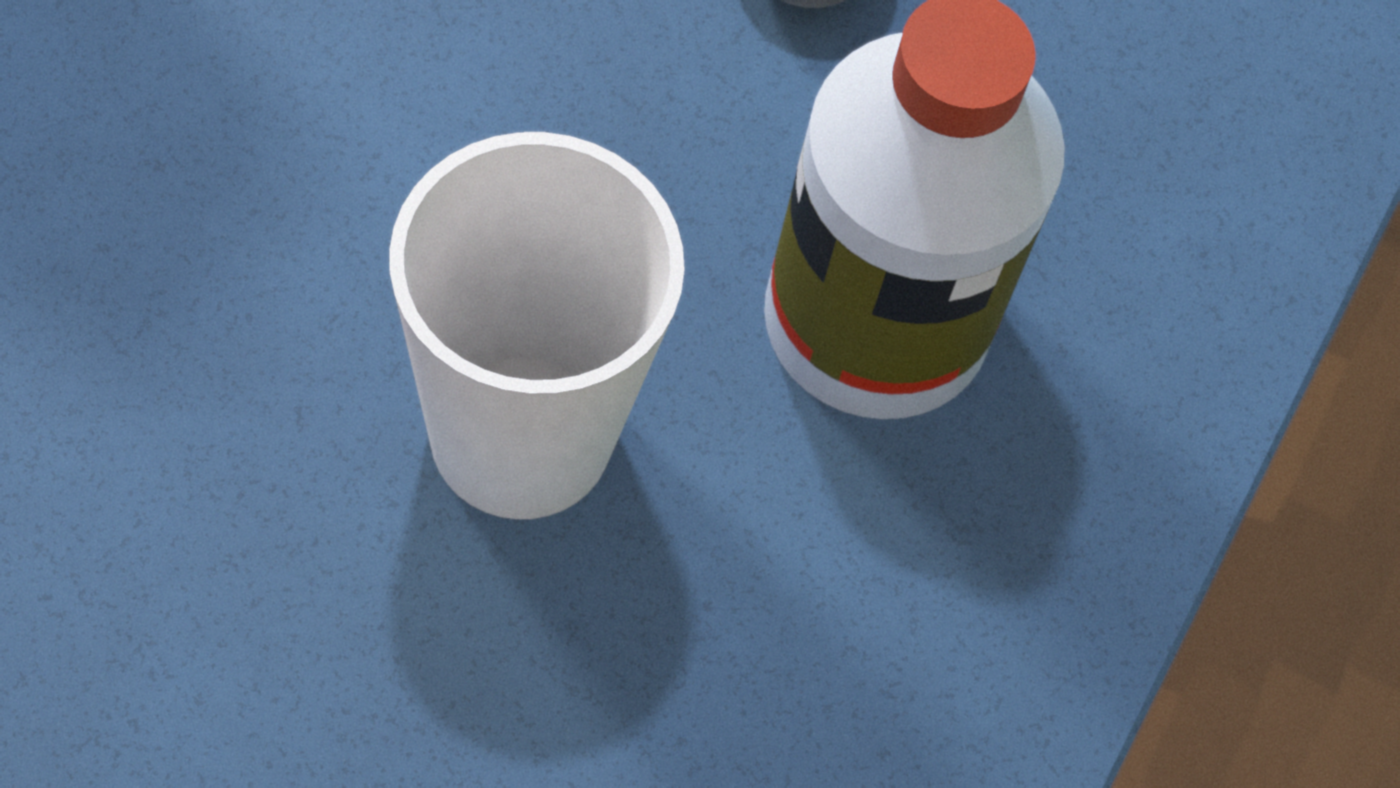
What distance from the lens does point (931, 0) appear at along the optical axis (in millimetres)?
628

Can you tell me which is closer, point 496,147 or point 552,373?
point 496,147

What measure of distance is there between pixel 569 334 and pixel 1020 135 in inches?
5.19

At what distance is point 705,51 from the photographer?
771mm

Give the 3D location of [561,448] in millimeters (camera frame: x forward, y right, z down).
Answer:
(657, -32, 13)

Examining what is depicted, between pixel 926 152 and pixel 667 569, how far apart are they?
0.441ft

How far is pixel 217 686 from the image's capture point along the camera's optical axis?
26.83 inches

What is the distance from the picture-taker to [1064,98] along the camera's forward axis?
0.775 m

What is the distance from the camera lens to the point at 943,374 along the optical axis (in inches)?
27.98

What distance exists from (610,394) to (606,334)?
0.061 m

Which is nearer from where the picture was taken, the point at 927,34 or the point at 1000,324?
the point at 927,34

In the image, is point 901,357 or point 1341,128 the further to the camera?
point 1341,128

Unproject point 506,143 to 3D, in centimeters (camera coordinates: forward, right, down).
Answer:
(64.3, -4.4, -5.7)

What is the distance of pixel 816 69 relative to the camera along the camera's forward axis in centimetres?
77.2

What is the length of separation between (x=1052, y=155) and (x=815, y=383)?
0.101 meters

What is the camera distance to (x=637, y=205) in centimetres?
64.6

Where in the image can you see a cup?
(532, 305)

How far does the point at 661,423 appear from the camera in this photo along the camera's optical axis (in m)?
0.722
